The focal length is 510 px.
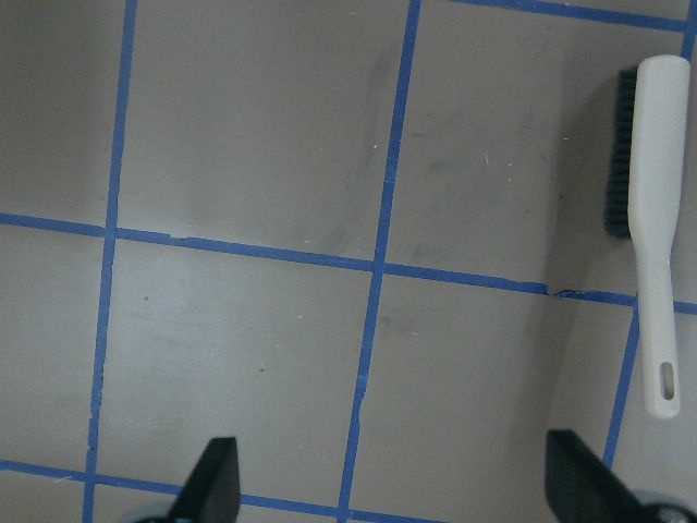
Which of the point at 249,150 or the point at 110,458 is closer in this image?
the point at 249,150

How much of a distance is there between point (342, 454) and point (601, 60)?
0.419 meters

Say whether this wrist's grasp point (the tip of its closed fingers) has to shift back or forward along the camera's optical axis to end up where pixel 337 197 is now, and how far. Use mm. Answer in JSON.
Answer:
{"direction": "forward", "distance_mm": 287}

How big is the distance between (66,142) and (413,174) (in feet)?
1.011

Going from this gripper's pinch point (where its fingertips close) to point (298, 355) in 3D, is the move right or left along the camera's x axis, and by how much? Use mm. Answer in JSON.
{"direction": "left", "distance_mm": 59}

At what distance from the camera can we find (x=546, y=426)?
0.467 meters

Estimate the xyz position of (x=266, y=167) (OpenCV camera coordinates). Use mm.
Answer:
(-74, -85, 446)

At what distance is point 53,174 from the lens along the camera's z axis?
0.451 metres

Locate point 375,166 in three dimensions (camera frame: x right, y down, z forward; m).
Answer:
(0.022, -0.085, 0.444)

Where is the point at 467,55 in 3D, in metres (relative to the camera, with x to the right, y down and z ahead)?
(0.101, -0.178, 0.431)

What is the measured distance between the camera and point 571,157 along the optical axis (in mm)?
439

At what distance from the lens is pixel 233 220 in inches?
17.80

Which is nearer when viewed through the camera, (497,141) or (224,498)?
(224,498)

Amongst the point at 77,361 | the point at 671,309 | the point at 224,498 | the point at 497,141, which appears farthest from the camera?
the point at 77,361

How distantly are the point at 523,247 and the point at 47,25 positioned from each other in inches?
18.10

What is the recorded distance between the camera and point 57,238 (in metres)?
0.458

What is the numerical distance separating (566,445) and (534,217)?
34.0 cm

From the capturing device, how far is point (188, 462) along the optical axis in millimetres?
479

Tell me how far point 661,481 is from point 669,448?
0.033 meters

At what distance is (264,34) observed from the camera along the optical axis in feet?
1.423

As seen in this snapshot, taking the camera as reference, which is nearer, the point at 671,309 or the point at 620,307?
the point at 671,309

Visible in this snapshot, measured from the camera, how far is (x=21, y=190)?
0.453 meters

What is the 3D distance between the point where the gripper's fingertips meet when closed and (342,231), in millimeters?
304

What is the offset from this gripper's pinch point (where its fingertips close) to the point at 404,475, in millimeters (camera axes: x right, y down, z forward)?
(39, 142, 315)

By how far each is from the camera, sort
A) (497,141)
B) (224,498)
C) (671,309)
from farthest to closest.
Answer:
(497,141) > (671,309) > (224,498)

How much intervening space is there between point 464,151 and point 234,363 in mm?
281

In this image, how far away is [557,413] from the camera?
0.465 m
